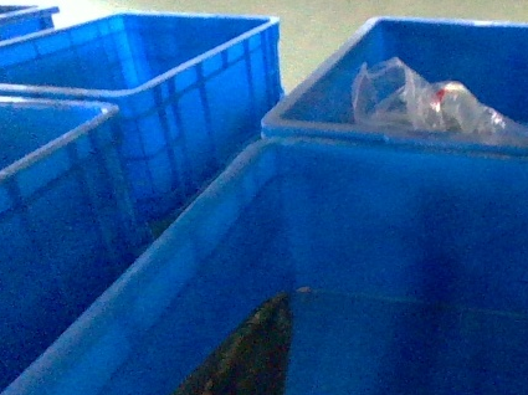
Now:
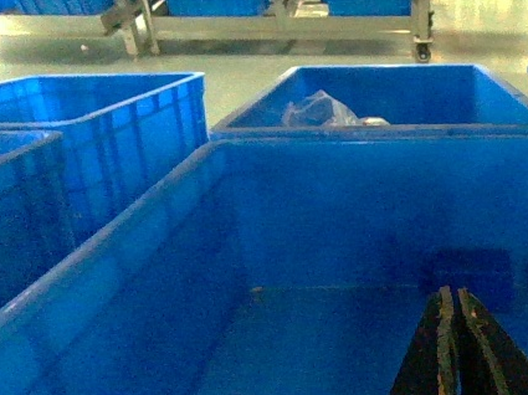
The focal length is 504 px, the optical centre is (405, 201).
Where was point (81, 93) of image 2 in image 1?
[161, 33]
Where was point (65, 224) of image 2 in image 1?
[123, 197]
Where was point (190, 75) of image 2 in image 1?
[266, 20]
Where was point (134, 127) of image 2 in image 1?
[200, 88]
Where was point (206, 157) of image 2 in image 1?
[250, 164]
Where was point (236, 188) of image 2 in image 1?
[285, 190]
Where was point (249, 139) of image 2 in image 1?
[301, 139]
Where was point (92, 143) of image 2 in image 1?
[154, 111]
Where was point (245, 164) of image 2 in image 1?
[295, 167]
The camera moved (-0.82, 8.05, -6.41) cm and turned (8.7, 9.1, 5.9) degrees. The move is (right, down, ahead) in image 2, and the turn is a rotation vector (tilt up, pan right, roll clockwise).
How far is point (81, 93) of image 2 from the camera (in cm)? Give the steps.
Same point in image 1: (161, 33)
Lens distortion: small
With the camera's turn undone = (161, 33) rotated by (-8.7, -9.1, -5.9) degrees = (51, 134)
Parallax in y = 134 - 93 = 41 px
Pixels from centre = 134 - 201 = -67 px
Depth = (focal length · move down - pixels from centre · move ahead) / parallax = (504 · 8.05 - (-67) · (-6.41)) / 41 = (4057.2 - 429.47) / 41 = 3627.73 / 41 = 88.5 cm
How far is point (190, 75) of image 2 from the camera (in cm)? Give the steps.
Same point in image 1: (266, 20)
Lens distortion: small
With the camera's turn undone = (266, 20) rotated by (-8.7, -9.1, -5.9) degrees = (168, 114)
Parallax in y = 114 - 75 = 39 px
Pixels from centre = 114 - 201 = -87 px
Depth = (focal length · move down - pixels from centre · move ahead) / parallax = (504 · 8.05 - (-87) · (-6.41)) / 39 = (4057.2 - 557.67) / 39 = 3499.53 / 39 = 89.7 cm
